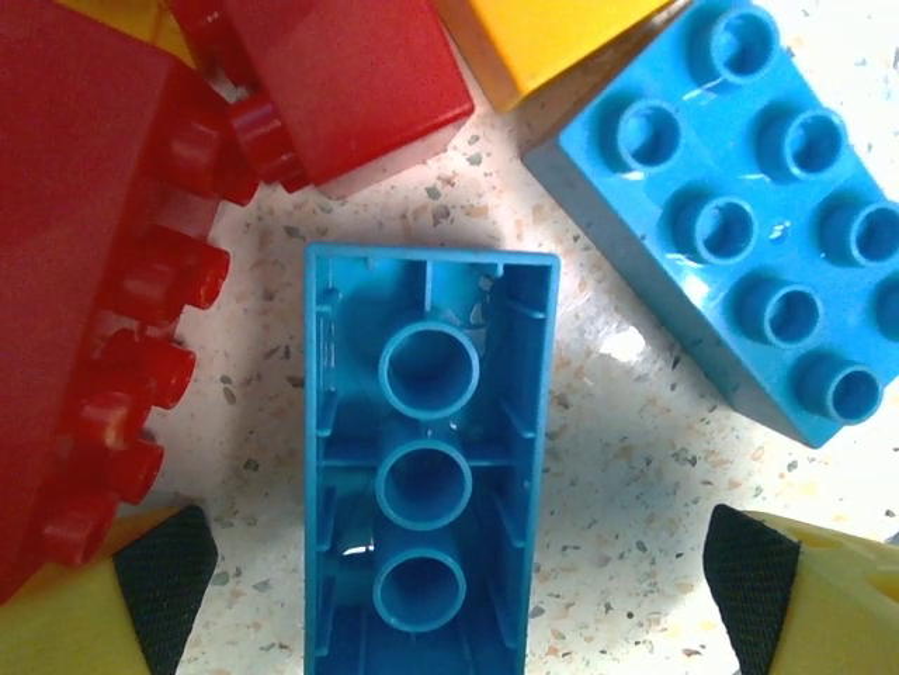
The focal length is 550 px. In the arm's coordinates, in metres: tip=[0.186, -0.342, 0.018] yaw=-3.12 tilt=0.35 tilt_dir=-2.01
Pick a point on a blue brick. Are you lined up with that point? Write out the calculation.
Blue brick: at (429, 466)
Going straight down, the gripper lands at: (456, 537)
Error right in the picture ~ -0.005 m
Error up in the picture ~ 0.016 m
Picture right, in the arm's axes = (cos(yaw), sin(yaw)) = (cos(-3.12), sin(-3.12)) = (-1.000, -0.022)
Picture up, in the arm's axes = (-sin(yaw), cos(yaw)) = (0.022, -1.000)
Move = error right * picture right + error up * picture up = -0.005 * (-1.000, -0.022) + 0.016 * (0.022, -1.000) = (0.005, -0.016) m
New position = tip + move = (0.186, -0.342) + (0.005, -0.016) = (0.191, -0.358) m
Distance to move = sqrt(0.005**2 + (-0.016)**2) = 0.017 m
Lined up (within 0.02 m)? 0.017 < 0.02, so yes
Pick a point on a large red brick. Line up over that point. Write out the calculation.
Large red brick: at (84, 253)
Going straight down, the gripper lands at: (456, 537)
Error right in the picture ~ -0.043 m
Error up in the picture ~ 0.049 m
Picture right, in the arm's axes = (cos(yaw), sin(yaw)) = (cos(-3.12), sin(-3.12)) = (-1.000, -0.022)
Picture up, in the arm's axes = (-sin(yaw), cos(yaw)) = (0.022, -1.000)
Move = error right * picture right + error up * picture up = -0.043 * (-1.000, -0.022) + 0.049 * (0.022, -1.000) = (0.044, -0.048) m
New position = tip + move = (0.186, -0.342) + (0.044, -0.048) = (0.230, -0.390) m
Distance to move = sqrt(0.044**2 + (-0.048)**2) = 0.065 m
Lined up before moving (within 0.02 m)? 0.065 >= 0.02, so no
